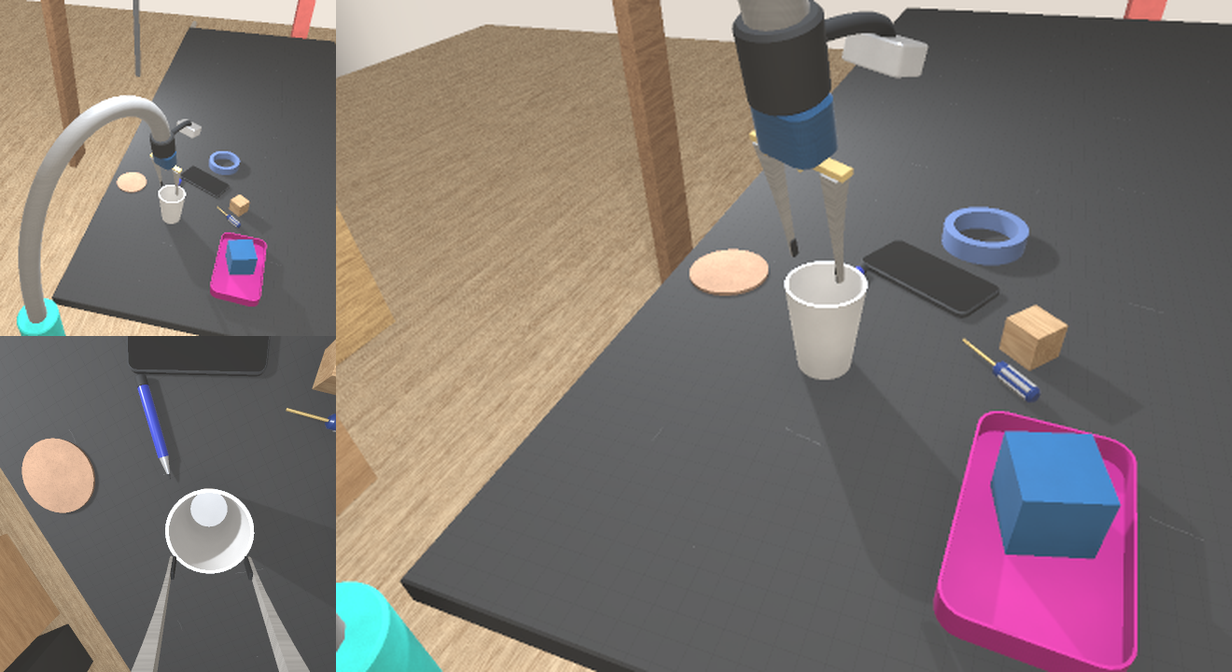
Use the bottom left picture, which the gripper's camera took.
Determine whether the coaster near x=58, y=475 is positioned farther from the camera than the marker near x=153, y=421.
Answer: yes
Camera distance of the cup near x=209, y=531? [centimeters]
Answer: 24.8
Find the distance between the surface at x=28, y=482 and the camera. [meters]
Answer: 0.293
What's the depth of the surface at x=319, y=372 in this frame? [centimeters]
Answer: 20.5
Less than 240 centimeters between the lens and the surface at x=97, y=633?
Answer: yes
